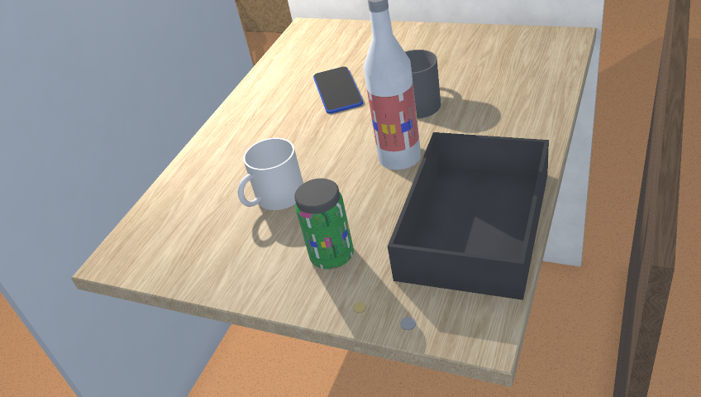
the coin located at (407, 323) ↔ the bottle located at (390, 93) distance (centimeters)	37.1
the coin located at (407, 323) distance from viewpoint (centimeters)	93.5
sensor-to-bin located at (472, 215) distance (centimeters)	107.3
the surface at (190, 246) camera distance (centimeters)	112.6
